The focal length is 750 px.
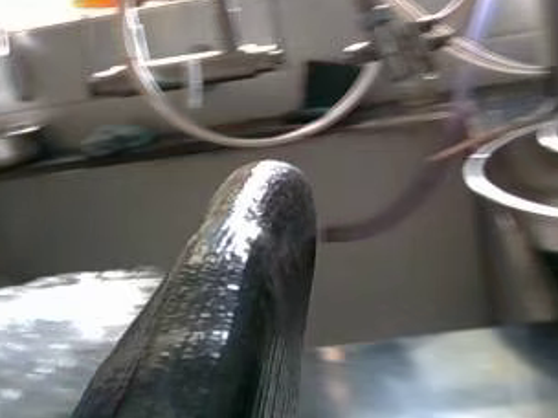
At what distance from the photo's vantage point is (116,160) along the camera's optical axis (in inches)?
28.03

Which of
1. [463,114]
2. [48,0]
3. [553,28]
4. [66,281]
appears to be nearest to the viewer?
[66,281]

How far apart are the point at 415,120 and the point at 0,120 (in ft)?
1.43

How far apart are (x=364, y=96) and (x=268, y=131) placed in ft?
0.31

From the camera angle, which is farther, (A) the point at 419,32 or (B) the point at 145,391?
(A) the point at 419,32

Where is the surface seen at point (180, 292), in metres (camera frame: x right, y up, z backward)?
(-0.009, -0.008, -0.070)

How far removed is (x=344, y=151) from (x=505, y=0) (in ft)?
0.65

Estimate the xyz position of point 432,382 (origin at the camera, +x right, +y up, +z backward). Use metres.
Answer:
(0.049, -0.054, -0.230)

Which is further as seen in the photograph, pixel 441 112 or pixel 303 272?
pixel 441 112

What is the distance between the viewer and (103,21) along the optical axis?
0.73 meters

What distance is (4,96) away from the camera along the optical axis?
78.2 centimetres

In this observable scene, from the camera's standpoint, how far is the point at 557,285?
26.6cm

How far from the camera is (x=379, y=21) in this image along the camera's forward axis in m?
0.50

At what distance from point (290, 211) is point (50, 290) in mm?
196

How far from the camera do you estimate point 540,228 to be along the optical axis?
0.26 metres

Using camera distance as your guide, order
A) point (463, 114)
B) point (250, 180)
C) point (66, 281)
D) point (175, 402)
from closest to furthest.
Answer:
point (175, 402) < point (250, 180) < point (66, 281) < point (463, 114)

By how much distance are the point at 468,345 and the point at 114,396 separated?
0.656ft

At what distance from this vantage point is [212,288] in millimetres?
70

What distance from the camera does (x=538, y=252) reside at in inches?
11.22

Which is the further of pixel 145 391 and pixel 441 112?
pixel 441 112

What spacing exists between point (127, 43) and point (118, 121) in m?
0.10

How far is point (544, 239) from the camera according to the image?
0.864 feet

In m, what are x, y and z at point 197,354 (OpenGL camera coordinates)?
(-0.007, -0.012, -0.064)
